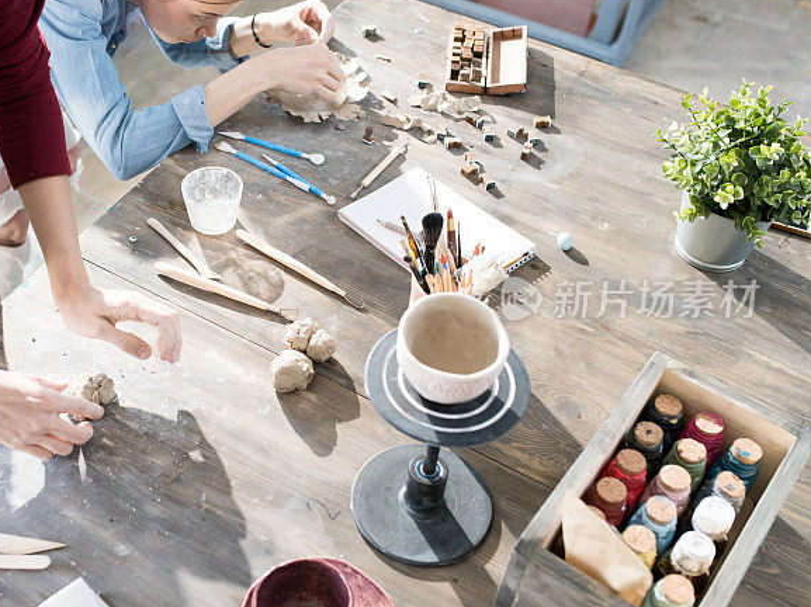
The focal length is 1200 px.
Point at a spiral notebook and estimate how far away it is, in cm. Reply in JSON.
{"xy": [418, 207], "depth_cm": 149.5}
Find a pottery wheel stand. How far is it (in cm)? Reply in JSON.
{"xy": [430, 474], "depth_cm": 115.4}
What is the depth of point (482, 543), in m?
1.166
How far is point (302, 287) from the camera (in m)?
1.405
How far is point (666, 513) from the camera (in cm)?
106.0
